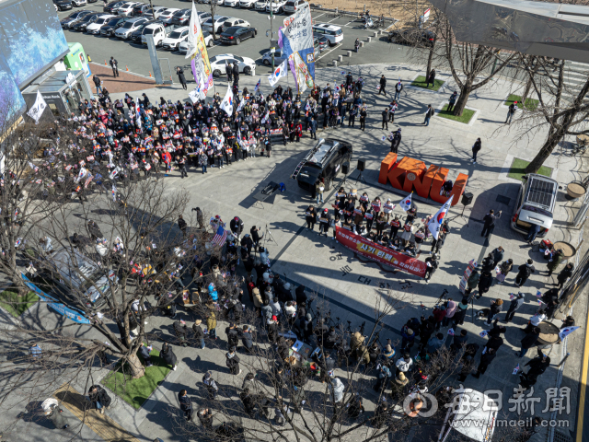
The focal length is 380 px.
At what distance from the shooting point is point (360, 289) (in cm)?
1627

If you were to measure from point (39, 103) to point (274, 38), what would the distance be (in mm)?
26739

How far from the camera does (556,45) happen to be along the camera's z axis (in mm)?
7625

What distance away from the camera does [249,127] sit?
79.3 ft

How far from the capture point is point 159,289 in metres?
14.2

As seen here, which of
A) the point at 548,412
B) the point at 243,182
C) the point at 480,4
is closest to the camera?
the point at 480,4

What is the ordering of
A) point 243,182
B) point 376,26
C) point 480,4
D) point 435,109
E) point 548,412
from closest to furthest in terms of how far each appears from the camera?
point 480,4
point 548,412
point 243,182
point 435,109
point 376,26

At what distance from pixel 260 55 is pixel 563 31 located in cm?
3271

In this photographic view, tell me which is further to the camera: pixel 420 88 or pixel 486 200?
pixel 420 88

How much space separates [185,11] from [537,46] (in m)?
42.4

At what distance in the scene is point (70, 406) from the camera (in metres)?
12.7

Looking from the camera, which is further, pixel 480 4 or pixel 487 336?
pixel 487 336

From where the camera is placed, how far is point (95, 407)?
1216 centimetres

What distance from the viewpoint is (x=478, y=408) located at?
34.9 feet

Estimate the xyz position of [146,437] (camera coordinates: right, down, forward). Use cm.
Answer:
(-467, 686, 1187)

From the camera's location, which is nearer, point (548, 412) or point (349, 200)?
point (548, 412)

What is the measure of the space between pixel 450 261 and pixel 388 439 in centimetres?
868

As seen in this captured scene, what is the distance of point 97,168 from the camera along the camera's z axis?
766 inches

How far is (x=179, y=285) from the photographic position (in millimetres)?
16062

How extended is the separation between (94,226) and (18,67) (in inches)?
563

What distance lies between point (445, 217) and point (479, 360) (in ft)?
26.0

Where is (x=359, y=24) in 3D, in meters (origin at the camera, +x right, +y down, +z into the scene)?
(7.60, -23.00, 43.91)

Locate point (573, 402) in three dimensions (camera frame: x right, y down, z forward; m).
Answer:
(9.36, 6.09, 12.57)
